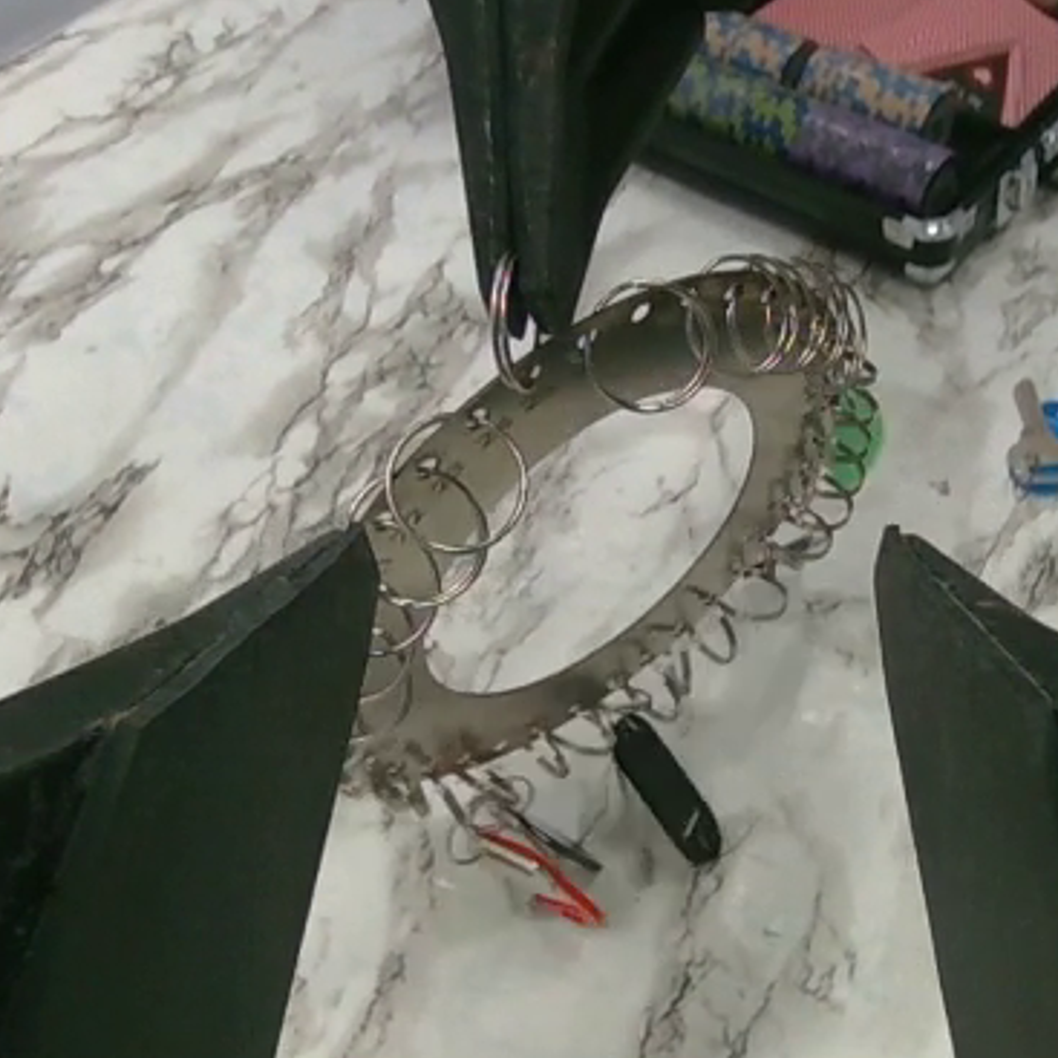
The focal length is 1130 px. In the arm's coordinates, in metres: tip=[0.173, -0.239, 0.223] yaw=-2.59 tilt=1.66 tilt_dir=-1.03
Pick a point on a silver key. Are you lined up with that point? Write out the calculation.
Silver key: pixel (1045, 454)
Going straight down, the gripper lands at: (690, 1049)
Gap right in the image ≈ 0.135 m
Gap up in the image ≈ 0.194 m
Image right, in the arm's axes = (cos(yaw), sin(yaw)) = (cos(-2.59), sin(-2.59)) = (-0.852, -0.524)
Image up, in the arm's axes = (-sin(yaw), cos(yaw)) = (0.524, -0.852)
Move = gap right * image right + gap up * image up = 0.135 * (-0.852, -0.524) + 0.194 * (0.524, -0.852) = (-0.013, -0.236) m
New position = tip + move = (0.173, -0.239) + (-0.013, -0.236) = (0.160, -0.475) m
Length of the move = sqrt((-0.013)^2 + (-0.236)^2) = 0.236 m
Lined up (within 0.02 m)? 0.236 >= 0.02, so no
